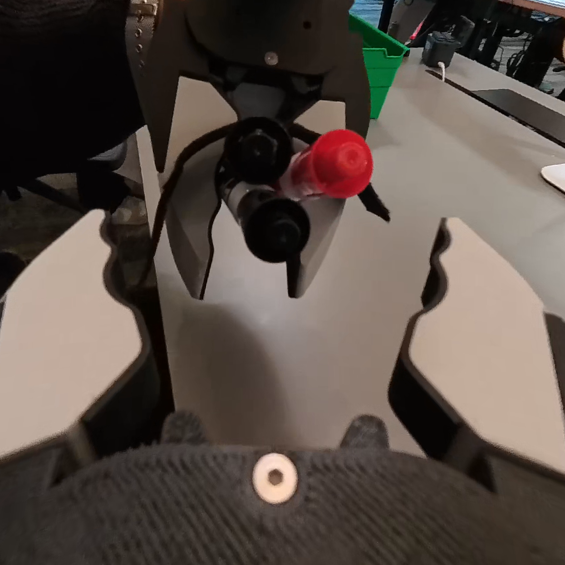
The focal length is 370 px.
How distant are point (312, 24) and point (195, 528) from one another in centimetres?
17.1

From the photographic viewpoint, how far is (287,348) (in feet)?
0.857

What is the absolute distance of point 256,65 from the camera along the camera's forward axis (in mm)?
140

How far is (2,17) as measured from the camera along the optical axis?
0.653ft

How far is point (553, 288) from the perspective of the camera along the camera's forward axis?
324mm

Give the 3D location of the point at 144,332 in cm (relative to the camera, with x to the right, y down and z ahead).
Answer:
(-2.9, 1.0, 7.9)

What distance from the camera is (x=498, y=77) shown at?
0.711m

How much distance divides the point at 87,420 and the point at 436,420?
2.39 inches

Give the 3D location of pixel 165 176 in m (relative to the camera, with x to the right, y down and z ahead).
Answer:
(-0.048, -0.044, 0.143)

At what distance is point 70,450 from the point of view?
0.207 feet

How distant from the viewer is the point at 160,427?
0.780 ft

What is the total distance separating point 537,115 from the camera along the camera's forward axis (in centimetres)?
58.8

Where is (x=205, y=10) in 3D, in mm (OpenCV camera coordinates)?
(-31, -109, 131)

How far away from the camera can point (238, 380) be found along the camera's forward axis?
0.244 meters

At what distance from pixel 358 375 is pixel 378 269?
0.102m

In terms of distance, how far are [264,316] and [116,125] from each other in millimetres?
172
